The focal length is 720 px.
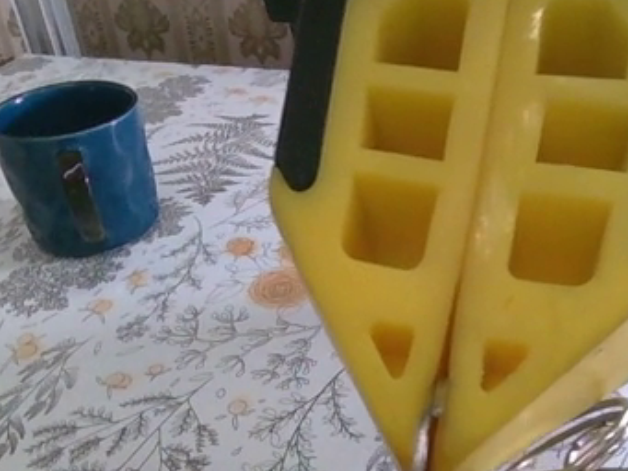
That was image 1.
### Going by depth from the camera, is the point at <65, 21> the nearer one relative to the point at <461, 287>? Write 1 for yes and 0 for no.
0

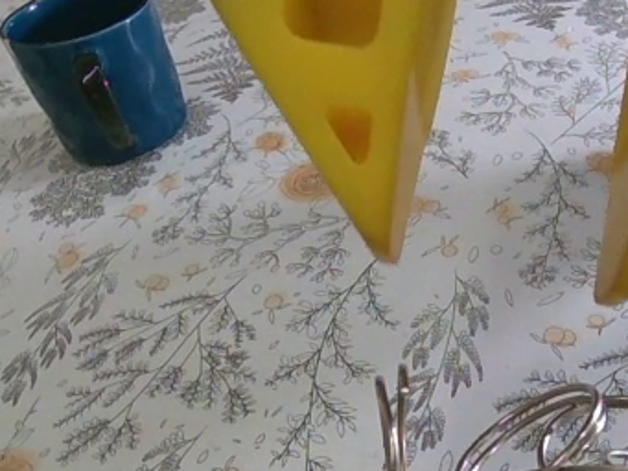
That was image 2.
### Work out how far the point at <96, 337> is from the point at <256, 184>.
12.9 cm

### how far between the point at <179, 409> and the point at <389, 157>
25.3 cm

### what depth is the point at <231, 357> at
32.6 cm

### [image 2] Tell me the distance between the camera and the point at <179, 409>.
31.0 cm

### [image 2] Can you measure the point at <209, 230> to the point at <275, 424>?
14.1 cm

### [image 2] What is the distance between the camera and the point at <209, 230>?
40.1 cm

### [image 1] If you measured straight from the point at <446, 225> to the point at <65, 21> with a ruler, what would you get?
87.6 cm

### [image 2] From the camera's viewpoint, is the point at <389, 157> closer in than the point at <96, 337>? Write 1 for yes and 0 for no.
1

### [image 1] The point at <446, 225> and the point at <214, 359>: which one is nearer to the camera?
the point at <446, 225>

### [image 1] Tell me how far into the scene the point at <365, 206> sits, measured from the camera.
9.0 cm

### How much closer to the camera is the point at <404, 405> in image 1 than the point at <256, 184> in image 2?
34.8 cm

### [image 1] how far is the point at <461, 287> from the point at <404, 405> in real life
1.5 cm

